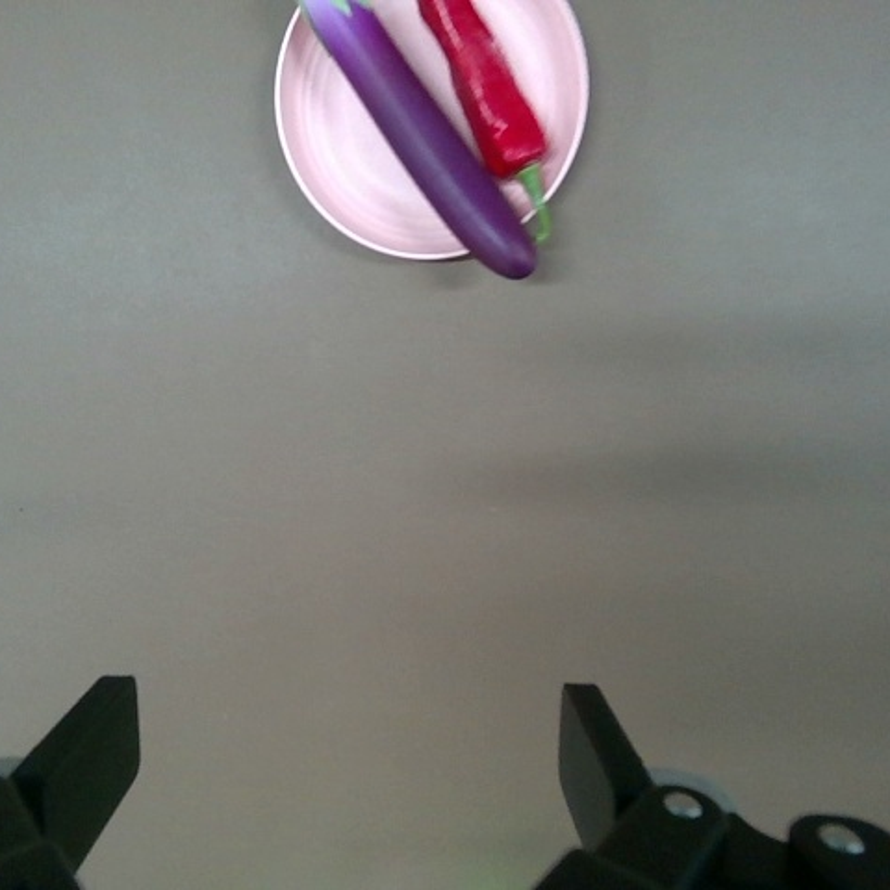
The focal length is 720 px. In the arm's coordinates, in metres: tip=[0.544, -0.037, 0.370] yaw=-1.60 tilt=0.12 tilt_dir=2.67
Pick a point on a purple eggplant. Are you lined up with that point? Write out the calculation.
Purple eggplant: pixel (466, 195)
Where the gripper would land: (406, 439)
Offset right in the picture ≈ 0.042 m
Offset up in the picture ≈ 0.162 m
Picture right, in the arm's axes = (cos(yaw), sin(yaw)) = (cos(-1.60), sin(-1.60)) = (-0.029, -1.000)
Picture up, in the arm's axes = (-sin(yaw), cos(yaw)) = (1.000, -0.029)
Move = offset right * picture right + offset up * picture up = 0.042 * (-0.029, -1.000) + 0.162 * (1.000, -0.029) = (0.161, -0.047) m
Target = tip + move = (0.544, -0.037) + (0.161, -0.047) = (0.705, -0.084) m
Distance to move = sqrt(0.161^2 + (-0.047)^2) = 0.168 m
Lined up (within 0.02 m)? 0.168 >= 0.02, so no
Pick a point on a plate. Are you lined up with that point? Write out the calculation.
Plate: pixel (349, 175)
Where the gripper would land: (406, 439)
Offset right in the picture ≈ -0.034 m
Offset up in the picture ≈ 0.185 m
Picture right, in the arm's axes = (cos(yaw), sin(yaw)) = (cos(-1.60), sin(-1.60)) = (-0.029, -1.000)
Picture up, in the arm's axes = (-sin(yaw), cos(yaw)) = (1.000, -0.029)
Move = offset right * picture right + offset up * picture up = -0.034 * (-0.029, -1.000) + 0.185 * (1.000, -0.029) = (0.186, 0.029) m
Target = tip + move = (0.544, -0.037) + (0.186, 0.029) = (0.730, -0.008) m
Distance to move = sqrt(0.186^2 + 0.029^2) = 0.188 m
Lined up (within 0.02 m)? 0.188 >= 0.02, so no
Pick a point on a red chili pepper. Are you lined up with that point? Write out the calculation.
Red chili pepper: pixel (507, 128)
Where the gripper would land: (406, 439)
Offset right in the picture ≈ 0.068 m
Offset up in the picture ≈ 0.203 m
Picture right, in the arm's axes = (cos(yaw), sin(yaw)) = (cos(-1.60), sin(-1.60)) = (-0.029, -1.000)
Picture up, in the arm's axes = (-sin(yaw), cos(yaw)) = (1.000, -0.029)
Move = offset right * picture right + offset up * picture up = 0.068 * (-0.029, -1.000) + 0.203 * (1.000, -0.029) = (0.201, -0.074) m
Target = tip + move = (0.544, -0.037) + (0.201, -0.074) = (0.745, -0.111) m
Distance to move = sqrt(0.201^2 + (-0.074)^2) = 0.214 m
Lined up (within 0.02 m)? 0.214 >= 0.02, so no
